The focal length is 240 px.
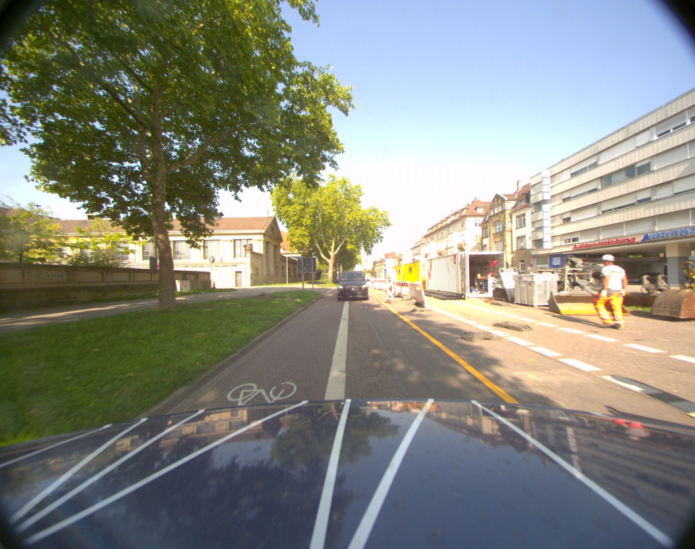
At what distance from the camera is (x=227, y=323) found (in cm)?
756

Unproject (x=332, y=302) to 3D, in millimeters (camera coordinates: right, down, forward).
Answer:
(-994, 1578, 15025)

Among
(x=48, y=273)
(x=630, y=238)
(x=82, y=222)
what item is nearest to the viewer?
(x=48, y=273)

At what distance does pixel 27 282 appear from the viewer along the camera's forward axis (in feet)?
31.1

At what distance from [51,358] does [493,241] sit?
5354 centimetres

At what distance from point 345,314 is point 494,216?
4616 cm

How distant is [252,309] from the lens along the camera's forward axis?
1072cm

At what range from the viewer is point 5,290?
8.82 meters

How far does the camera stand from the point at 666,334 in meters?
5.72

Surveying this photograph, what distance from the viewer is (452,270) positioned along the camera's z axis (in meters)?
14.9

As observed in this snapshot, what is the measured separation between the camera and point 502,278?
11511 millimetres

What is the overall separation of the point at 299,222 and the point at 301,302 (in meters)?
25.9

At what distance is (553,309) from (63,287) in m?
19.6

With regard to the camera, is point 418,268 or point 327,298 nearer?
point 327,298

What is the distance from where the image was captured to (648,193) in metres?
22.9

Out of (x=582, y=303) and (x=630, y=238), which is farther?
(x=630, y=238)

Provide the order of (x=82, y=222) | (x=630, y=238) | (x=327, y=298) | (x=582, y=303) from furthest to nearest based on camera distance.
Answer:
(x=82, y=222)
(x=630, y=238)
(x=327, y=298)
(x=582, y=303)

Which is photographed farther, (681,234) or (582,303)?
(681,234)

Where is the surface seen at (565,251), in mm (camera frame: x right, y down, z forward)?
(28056, -3285, 31539)

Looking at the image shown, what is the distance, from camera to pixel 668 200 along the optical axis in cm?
2137

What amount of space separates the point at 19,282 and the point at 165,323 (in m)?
7.38

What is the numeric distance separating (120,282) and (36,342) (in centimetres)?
996

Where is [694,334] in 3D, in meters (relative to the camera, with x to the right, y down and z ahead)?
(8.07, 1.33, 5.70)
